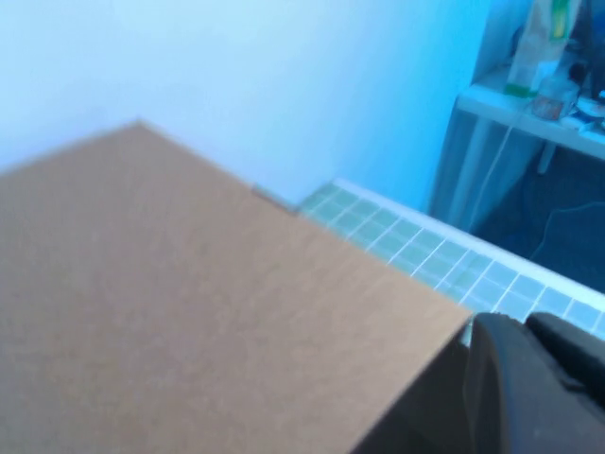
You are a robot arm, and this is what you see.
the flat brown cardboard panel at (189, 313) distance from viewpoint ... 390 millimetres
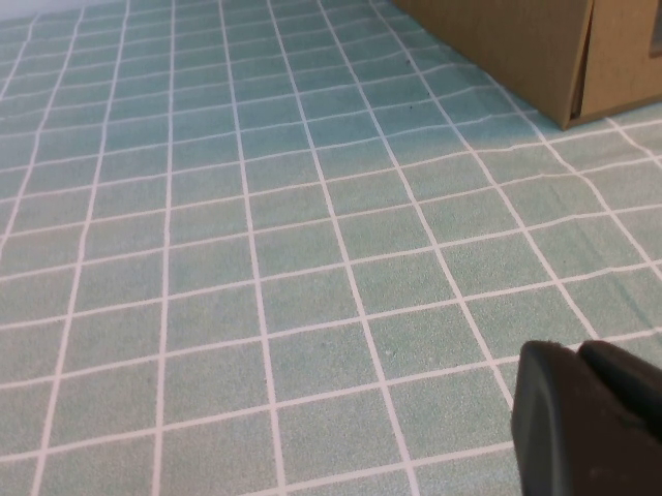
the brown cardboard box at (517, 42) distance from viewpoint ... 406 millimetres
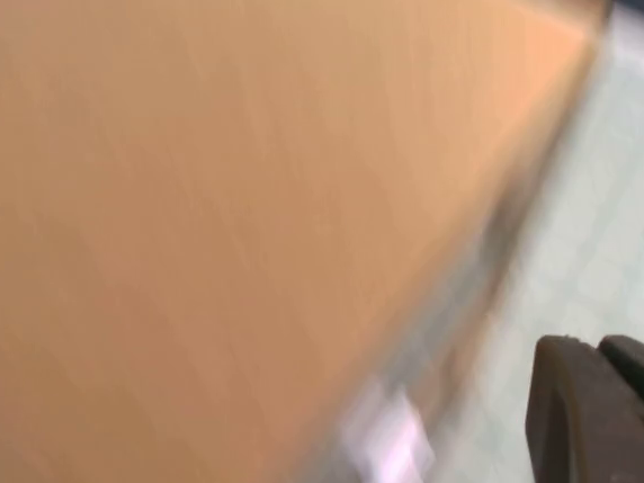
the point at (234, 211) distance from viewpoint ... 253 millimetres
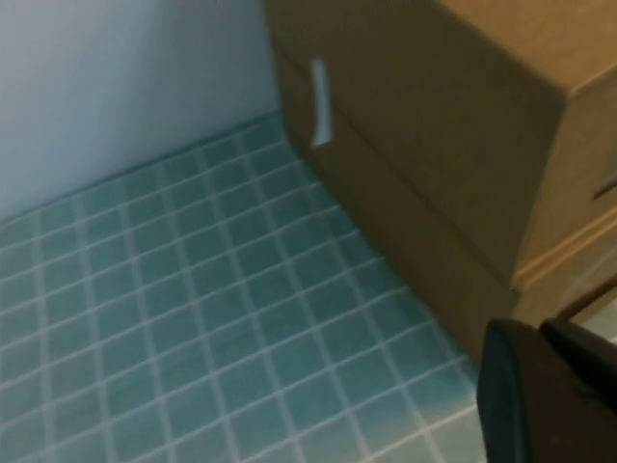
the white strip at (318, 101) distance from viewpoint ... 511 millimetres
